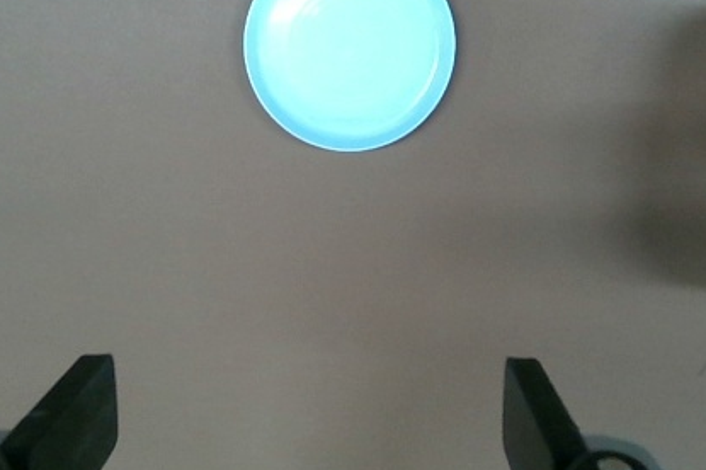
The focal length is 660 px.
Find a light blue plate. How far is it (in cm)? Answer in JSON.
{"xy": [351, 28], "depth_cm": 58.5}
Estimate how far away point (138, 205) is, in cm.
62.7
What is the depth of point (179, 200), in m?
0.624
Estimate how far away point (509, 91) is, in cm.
59.4
